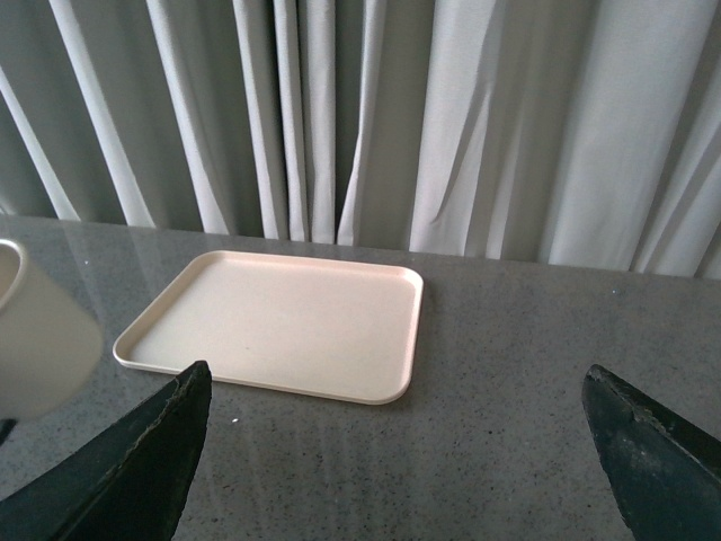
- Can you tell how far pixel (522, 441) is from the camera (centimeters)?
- Approximately 36.7cm
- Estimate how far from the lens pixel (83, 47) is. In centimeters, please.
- Approximately 55.4cm
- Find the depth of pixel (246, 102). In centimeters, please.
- Approximately 58.6cm
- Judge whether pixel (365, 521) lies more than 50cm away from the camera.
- No
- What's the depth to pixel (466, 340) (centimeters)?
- Approximately 47.4cm
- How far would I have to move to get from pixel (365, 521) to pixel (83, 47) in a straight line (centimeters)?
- Approximately 62.4cm
